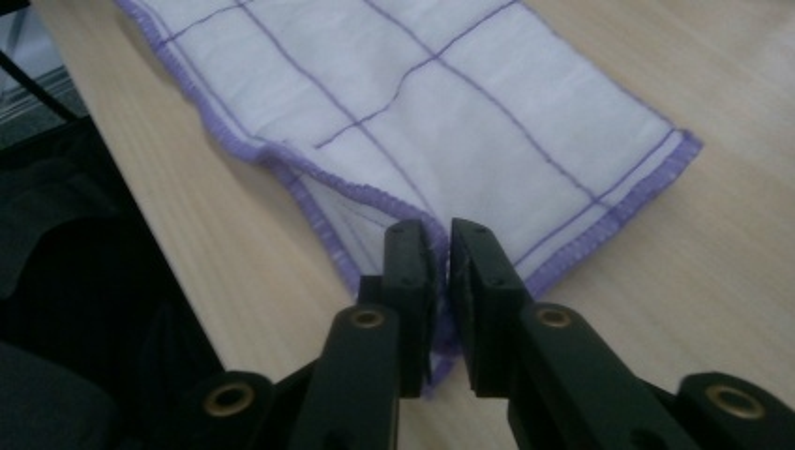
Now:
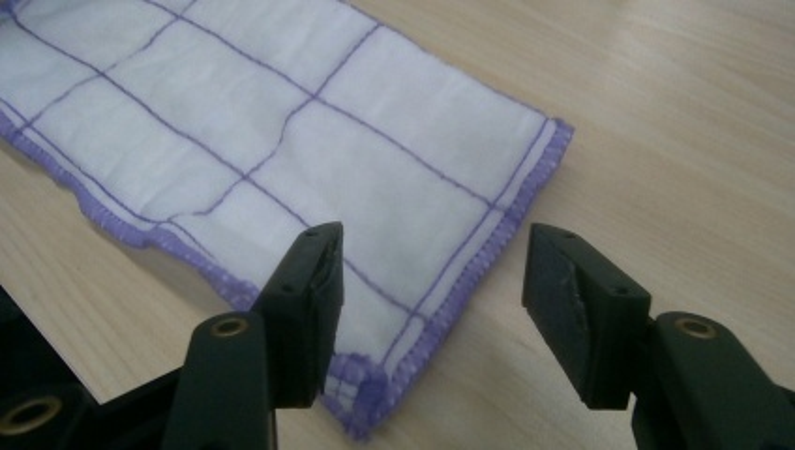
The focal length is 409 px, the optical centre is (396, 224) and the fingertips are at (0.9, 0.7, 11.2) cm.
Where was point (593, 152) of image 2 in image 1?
[715, 172]
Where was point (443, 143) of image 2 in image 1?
[557, 127]
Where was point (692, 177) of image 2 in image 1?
out of view
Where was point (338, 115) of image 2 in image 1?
[456, 77]
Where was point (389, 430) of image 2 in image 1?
[448, 393]
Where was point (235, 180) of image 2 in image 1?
[347, 125]
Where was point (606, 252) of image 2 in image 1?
[711, 277]
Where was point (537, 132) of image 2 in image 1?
[660, 139]
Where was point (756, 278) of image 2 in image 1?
out of view
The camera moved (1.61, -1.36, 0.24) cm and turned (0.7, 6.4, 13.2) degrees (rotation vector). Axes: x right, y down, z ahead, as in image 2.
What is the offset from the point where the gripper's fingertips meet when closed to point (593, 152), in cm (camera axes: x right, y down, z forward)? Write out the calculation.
Same point in image 1: (715, 172)
Lens distortion: small
With the camera's turn undone = (715, 172) rotated by (-0.7, -6.4, -13.2) degrees = (629, 120)
Parallax in x = 629 - 593 = 36 px
Pixels from centre = 629 - 396 = 233 px
Depth = (focal length · move right - pixels from centre · move ahead) / parallax = (409 · 1.61 - 233 · 0.24) / 36 = (658.49 - 55.92) / 36 = 602.57 / 36 = 16.7 cm
Right of the camera = (x - centre x) · depth / focal length = (593 - 396) · 16.7 / 409 = 8.0 cm
Down from the camera = (y - centre y) · depth / focal length = (152 - 224) · 16.7 / 409 = -2.9 cm
Offset = (right, down, depth) - fingertips = (8.0, -2.9, 16.7) - (0.9, 0.7, 11.2) = (7.1, -3.6, 5.5) cm
Is that point where the fingertips would close? no
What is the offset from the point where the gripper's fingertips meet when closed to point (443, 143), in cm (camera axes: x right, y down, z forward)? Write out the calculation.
Same point in image 1: (557, 127)
Lens distortion: small
With the camera's turn undone = (557, 127) rotated by (-0.7, -6.4, -13.2) degrees = (482, 108)
Parallax in x = 482 - 443 = 39 px
Pixels from centre = 482 - 396 = 86 px
Depth = (focal length · move right - pixels from centre · move ahead) / parallax = (409 · 1.61 - 86 · 0.24) / 39 = (658.49 - 20.64) / 39 = 637.85 / 39 = 16.4 cm
Right of the camera = (x - centre x) · depth / focal length = (443 - 396) · 16.4 / 409 = 1.9 cm
Down from the camera = (y - centre y) · depth / focal length = (143 - 224) · 16.4 / 409 = -3.2 cm
Offset = (right, down, depth) - fingertips = (1.9, -3.2, 16.4) - (0.9, 0.7, 11.2) = (1.0, -3.9, 5.2) cm
Is that point where the fingertips would close? no
